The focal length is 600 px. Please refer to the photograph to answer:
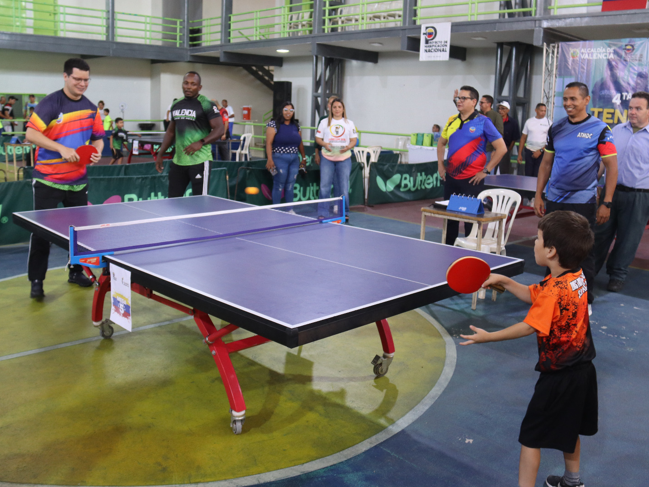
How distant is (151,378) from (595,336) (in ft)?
10.6

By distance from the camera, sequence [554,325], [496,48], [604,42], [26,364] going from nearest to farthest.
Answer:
[554,325], [26,364], [604,42], [496,48]

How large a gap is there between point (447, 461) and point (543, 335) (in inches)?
36.0

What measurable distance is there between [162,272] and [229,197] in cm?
628

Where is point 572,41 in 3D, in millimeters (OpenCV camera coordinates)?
(5100, -4159, 12580)

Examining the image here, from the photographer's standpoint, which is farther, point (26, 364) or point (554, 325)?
point (26, 364)

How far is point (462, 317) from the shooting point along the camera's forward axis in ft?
16.3

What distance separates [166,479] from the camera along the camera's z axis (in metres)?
2.57

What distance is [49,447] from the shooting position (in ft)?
9.12

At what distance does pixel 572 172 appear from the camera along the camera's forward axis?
15.5 ft

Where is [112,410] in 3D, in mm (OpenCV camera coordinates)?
(-1124, 886, 3168)

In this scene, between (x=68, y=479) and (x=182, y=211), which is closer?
(x=68, y=479)

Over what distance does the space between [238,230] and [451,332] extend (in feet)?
6.09

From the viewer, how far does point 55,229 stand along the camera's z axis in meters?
3.56

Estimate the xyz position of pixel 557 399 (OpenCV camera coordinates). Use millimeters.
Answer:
(876, 587, 2300)

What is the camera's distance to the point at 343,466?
2.75 metres

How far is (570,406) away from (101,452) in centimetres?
204

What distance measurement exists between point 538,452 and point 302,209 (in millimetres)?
5832

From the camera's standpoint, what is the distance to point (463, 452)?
9.52ft

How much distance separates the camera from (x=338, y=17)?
15.4 metres

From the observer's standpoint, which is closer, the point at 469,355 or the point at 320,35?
the point at 469,355

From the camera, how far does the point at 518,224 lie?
30.4 ft

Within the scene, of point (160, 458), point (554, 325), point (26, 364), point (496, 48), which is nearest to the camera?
point (554, 325)
